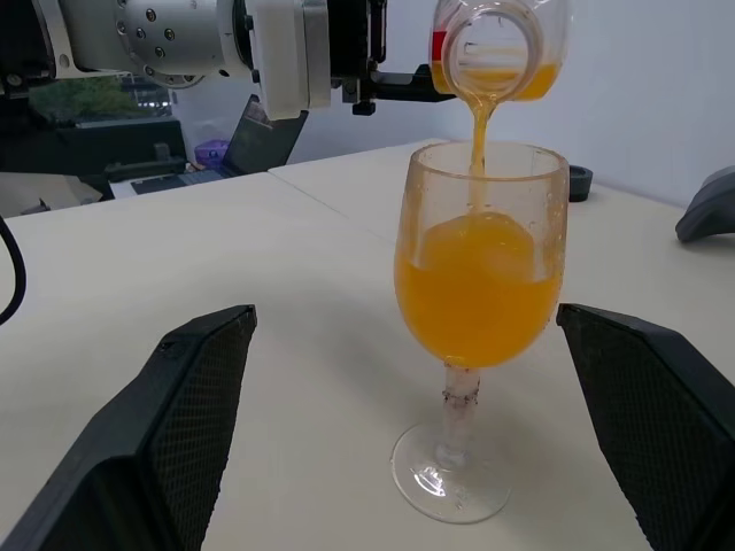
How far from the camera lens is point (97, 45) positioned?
244 mm

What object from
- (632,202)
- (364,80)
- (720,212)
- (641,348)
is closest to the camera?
(641,348)

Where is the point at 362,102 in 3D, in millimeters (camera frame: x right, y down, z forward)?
(1, -92, 239)

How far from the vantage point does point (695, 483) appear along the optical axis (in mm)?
62

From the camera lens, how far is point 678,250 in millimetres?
498

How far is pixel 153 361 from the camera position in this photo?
0.07 meters

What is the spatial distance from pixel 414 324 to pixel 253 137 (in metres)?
0.95

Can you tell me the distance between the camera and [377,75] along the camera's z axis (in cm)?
22.8

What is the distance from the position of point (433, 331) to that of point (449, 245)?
4.0cm

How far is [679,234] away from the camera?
0.49 meters

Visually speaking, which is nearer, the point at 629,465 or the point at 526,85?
the point at 629,465

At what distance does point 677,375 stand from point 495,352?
0.402 feet

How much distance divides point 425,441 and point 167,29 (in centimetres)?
27.1

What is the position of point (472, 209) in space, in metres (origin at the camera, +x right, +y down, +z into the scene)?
(0.040, -0.024, 0.163)

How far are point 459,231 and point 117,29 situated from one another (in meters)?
0.21

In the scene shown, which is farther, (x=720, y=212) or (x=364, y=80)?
(x=720, y=212)

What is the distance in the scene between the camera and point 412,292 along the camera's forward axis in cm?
18.9

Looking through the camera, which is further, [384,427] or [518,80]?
[384,427]

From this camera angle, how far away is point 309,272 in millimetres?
450

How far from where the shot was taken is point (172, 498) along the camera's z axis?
0.06m

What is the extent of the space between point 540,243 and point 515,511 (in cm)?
15.0

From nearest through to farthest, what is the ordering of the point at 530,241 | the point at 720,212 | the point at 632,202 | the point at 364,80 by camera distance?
the point at 530,241, the point at 364,80, the point at 720,212, the point at 632,202

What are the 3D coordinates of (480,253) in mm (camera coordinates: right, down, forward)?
(44, -9, 167)
